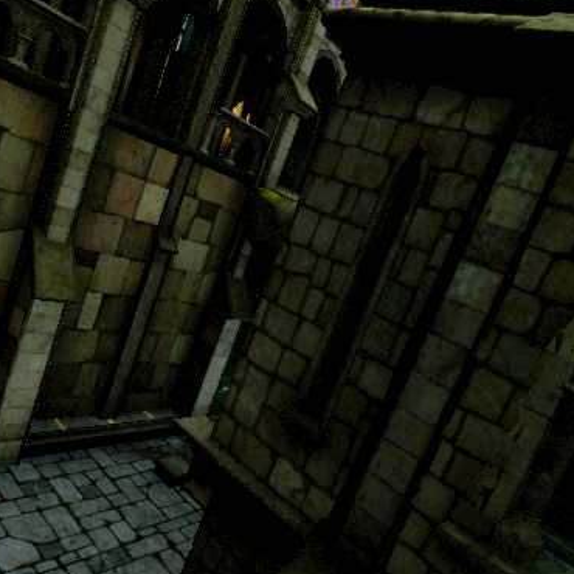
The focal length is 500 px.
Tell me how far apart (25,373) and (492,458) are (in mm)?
11203

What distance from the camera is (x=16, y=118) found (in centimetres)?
1067

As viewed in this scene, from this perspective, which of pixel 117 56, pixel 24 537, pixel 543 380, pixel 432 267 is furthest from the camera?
pixel 117 56

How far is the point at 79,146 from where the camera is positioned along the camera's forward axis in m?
11.3

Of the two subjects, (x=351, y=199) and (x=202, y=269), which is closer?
(x=351, y=199)

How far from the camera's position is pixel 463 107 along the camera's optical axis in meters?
3.89

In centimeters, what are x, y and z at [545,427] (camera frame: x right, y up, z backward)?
(168, -91, -311)

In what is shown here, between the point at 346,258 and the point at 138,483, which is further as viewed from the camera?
the point at 138,483

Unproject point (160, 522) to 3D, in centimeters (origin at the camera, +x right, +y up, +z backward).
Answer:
(-308, -580, -1204)

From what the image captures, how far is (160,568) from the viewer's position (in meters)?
10.6

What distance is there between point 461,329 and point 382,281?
81cm

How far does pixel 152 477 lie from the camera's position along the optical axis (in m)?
13.7

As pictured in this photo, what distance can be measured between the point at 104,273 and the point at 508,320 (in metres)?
11.9

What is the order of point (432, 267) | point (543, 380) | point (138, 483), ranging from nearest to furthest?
point (543, 380)
point (432, 267)
point (138, 483)

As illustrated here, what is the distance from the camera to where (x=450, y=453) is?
3.45m

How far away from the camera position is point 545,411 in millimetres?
3116

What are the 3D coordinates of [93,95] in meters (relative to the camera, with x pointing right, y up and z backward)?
(-4.14, 4.10, -11.11)

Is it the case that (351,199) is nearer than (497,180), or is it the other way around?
(497,180)

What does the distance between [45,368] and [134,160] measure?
18.1 ft

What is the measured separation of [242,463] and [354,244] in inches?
93.5

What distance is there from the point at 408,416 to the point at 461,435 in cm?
42

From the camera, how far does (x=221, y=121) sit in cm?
1427

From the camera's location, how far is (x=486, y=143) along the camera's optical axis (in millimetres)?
3721
